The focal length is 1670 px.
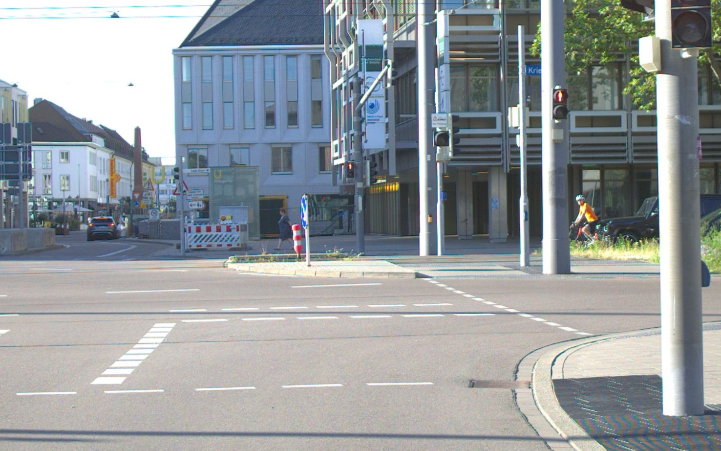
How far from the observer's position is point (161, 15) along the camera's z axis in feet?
122

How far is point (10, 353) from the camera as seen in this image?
16.6 meters

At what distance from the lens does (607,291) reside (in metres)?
25.6

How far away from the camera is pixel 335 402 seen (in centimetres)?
1257

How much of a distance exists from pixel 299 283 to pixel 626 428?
1691 cm

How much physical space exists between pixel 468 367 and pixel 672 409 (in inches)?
134

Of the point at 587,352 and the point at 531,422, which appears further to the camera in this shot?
the point at 587,352

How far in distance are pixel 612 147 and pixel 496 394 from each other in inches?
2153

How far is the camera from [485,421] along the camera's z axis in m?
11.5

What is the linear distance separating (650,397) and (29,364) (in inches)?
235

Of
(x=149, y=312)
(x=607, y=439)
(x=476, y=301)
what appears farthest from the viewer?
(x=476, y=301)

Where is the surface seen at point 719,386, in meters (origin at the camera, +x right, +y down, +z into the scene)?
(2.84, 1.26, 13.28)

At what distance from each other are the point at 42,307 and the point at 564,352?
9500mm

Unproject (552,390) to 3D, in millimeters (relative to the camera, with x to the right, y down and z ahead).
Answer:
(1530, 1303, 13351)

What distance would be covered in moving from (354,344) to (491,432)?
6433 millimetres

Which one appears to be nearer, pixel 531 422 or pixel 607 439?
pixel 607 439

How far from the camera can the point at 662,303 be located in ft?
77.4

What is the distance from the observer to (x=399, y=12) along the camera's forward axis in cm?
6942

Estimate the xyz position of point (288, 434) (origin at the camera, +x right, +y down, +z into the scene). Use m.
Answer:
(-0.47, 1.34, 10.83)

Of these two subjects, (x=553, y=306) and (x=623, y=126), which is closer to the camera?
(x=553, y=306)

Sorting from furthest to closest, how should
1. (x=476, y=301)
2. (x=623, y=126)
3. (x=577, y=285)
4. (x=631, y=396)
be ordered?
(x=623, y=126) → (x=577, y=285) → (x=476, y=301) → (x=631, y=396)

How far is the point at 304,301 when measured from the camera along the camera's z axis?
78.8ft

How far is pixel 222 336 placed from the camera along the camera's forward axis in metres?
18.4
